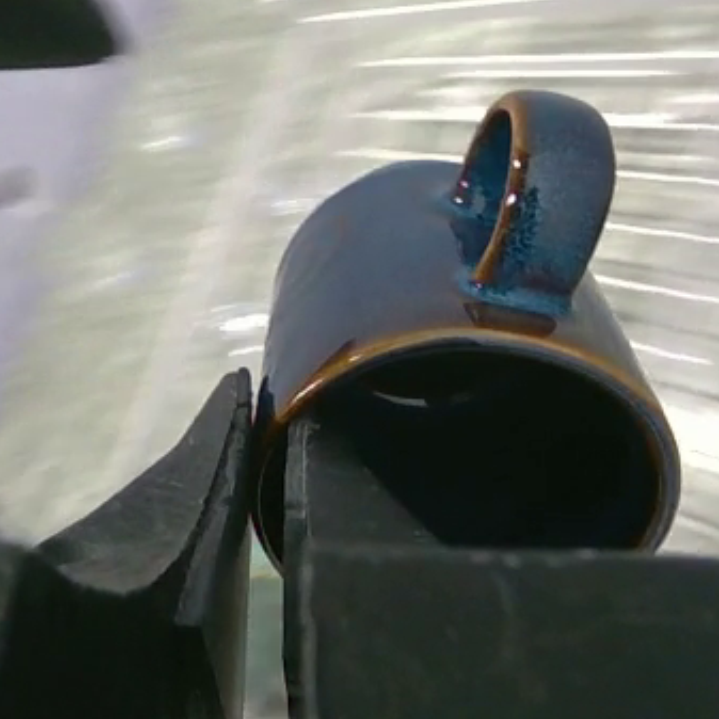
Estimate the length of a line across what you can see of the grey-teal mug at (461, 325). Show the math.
True span ≈ 5.6 cm
Opposite edges: (268, 333), (616, 319)
Span in the image = √((616 - 268)² + (333 - 319)²) = 348 px
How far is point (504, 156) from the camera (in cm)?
12.8
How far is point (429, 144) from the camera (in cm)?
54.6
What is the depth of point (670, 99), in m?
0.439
